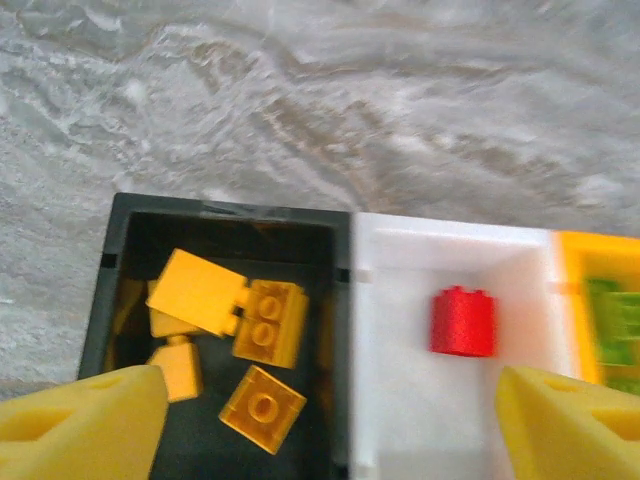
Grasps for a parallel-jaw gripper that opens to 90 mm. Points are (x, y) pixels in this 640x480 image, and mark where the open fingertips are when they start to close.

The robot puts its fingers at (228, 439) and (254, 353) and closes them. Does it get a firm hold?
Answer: Yes

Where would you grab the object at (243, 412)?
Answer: [[234, 443], [274, 358]]

